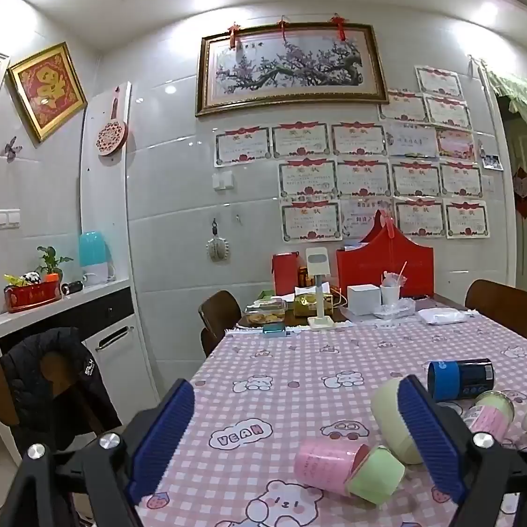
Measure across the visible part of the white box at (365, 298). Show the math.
Physical size ≈ 11.7 cm
Edge pixels: (347, 300), (381, 298)
Size in pixels = √((381 − 347)² + (300 − 298)²) = 34 px
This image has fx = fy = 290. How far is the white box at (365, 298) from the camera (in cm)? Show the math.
Depth = focal length × physical size ÷ size in pixels = 290 × 11.7 ÷ 34 = 99.8 cm
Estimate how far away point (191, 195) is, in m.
1.306
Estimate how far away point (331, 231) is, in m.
1.330
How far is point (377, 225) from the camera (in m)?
1.259
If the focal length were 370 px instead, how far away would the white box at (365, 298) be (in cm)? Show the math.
Depth = focal length × physical size ÷ size in pixels = 370 × 11.7 ÷ 34 = 127.3 cm
